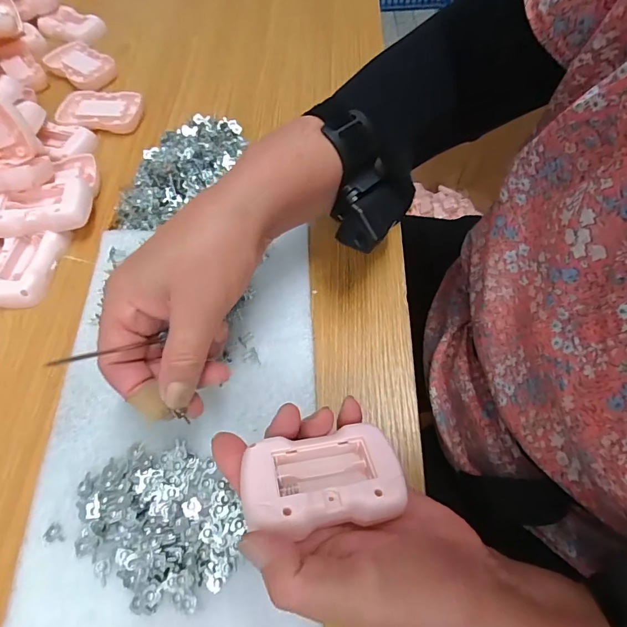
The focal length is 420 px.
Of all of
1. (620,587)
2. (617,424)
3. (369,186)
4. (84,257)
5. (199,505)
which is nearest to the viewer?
(620,587)

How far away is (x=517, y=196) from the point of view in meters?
0.281

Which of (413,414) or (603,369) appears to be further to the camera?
(413,414)

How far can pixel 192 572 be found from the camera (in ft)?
0.810

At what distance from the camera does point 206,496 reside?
26.9cm

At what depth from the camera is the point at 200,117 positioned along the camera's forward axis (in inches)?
17.54

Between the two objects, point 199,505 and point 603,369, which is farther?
point 199,505

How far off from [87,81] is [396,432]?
0.536 meters

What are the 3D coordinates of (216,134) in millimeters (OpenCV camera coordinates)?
(-103, -190, 441)

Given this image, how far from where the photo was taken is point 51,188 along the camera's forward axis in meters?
0.386

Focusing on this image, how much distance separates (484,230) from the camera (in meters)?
0.350

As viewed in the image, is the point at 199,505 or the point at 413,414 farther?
the point at 413,414

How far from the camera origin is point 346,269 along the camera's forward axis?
363 millimetres

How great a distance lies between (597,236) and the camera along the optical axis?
0.232 meters

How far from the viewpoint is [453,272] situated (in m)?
0.476

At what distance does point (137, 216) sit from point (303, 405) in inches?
9.57

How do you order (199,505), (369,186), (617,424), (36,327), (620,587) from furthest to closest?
1. (36,327)
2. (369,186)
3. (199,505)
4. (617,424)
5. (620,587)

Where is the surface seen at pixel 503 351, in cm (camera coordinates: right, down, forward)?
(14.3, 2.9, 31.2)

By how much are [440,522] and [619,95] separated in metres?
0.236

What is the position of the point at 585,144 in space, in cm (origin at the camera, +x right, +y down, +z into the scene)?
(15.2, -9.5, 23.2)

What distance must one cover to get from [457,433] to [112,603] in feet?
0.963

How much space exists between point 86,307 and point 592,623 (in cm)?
39.2

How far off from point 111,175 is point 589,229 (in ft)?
1.493
